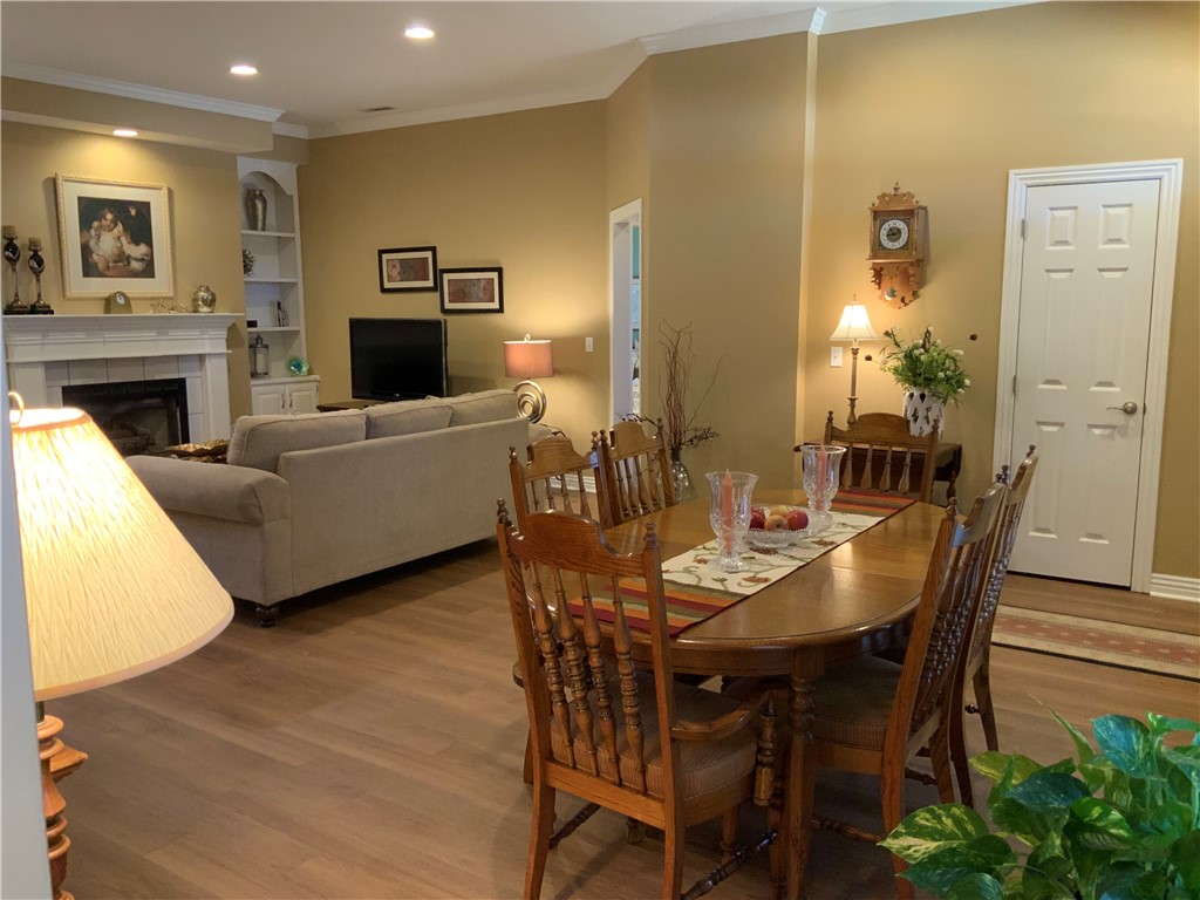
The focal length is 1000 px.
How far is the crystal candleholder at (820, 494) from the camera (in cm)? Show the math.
Edges: (812, 444), (819, 534)
Actual size: about 27.9 cm
Apparent size = sqrt((819 - 812)^2 + (534 - 444)^2) = 90 px
Distance = focal length * actual size / apparent size = 1000 * 27.9 / 90 = 310.0 cm
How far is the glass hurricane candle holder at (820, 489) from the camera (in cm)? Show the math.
Edges: (818, 444), (818, 534)
Actual size: about 27.8 cm
Apparent size = 534 - 444 = 90 px
Distance = focal length * actual size / apparent size = 1000 * 27.8 / 90 = 308.9 cm
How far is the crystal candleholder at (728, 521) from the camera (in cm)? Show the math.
Edges: (730, 471), (738, 572)
Actual size: about 27.0 cm
Apparent size = sqrt((738 - 730)^2 + (572 - 471)^2) = 101 px
Distance = focal length * actual size / apparent size = 1000 * 27.0 / 101 = 267.3 cm
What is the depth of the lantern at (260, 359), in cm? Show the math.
Edges: (258, 334), (261, 377)
Actual size: about 38.7 cm
Apparent size = sqrt((261 - 258)^2 + (377 - 334)^2) = 43 px
Distance = focal length * actual size / apparent size = 1000 * 38.7 / 43 = 900.0 cm
